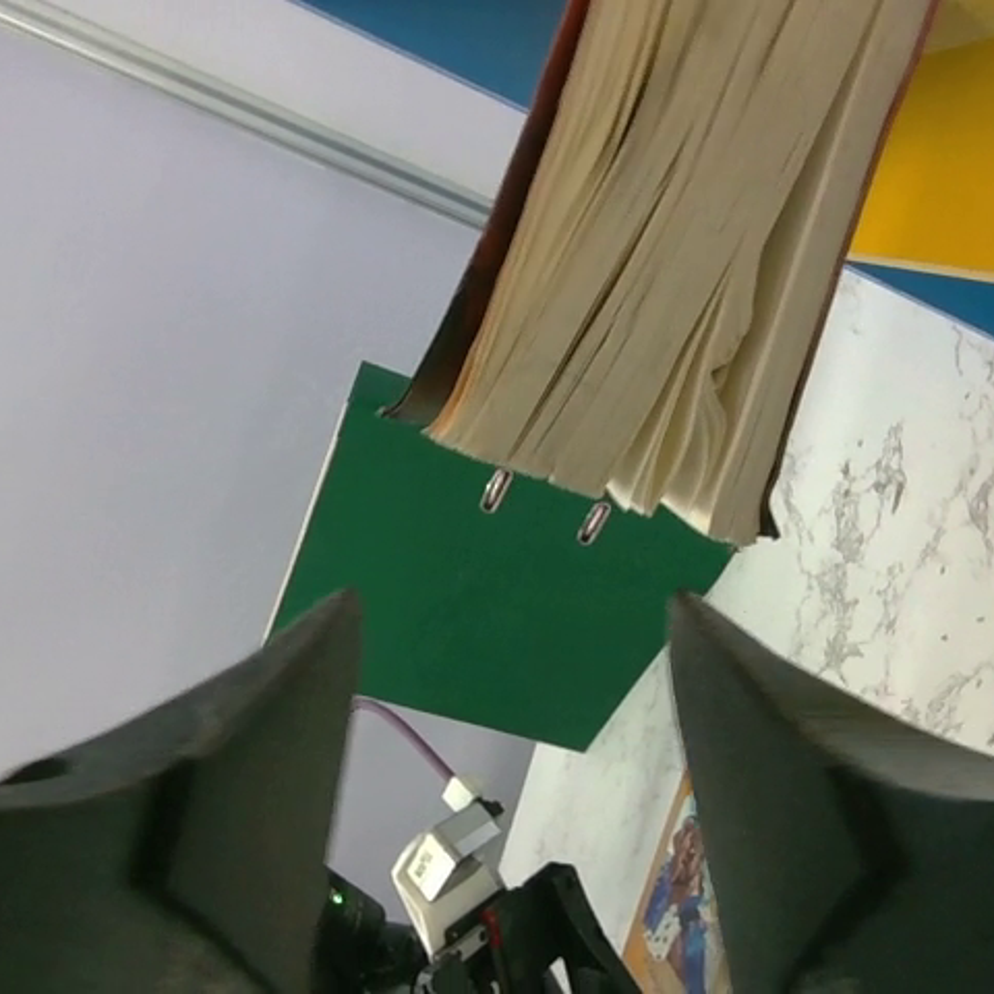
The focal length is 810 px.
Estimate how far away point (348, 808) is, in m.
0.893
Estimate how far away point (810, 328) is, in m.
0.116
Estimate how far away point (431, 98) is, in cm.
74.5
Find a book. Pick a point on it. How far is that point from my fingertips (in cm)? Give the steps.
Where the fingertips would meet: pixel (513, 612), depth ≈ 14.9 cm
Book: pixel (622, 351), depth ≈ 11.3 cm
Forward = object depth - fingertip depth = 11.3 - 14.9 = -3.6 cm
Right of the fingertips ≈ 1.6 cm
Down from the fingertips ≈ -4.1 cm
Distance = √(forward² + right² + down²) = √((-3.6)² + 1.6² + (-4.1)²) = 5.7 cm
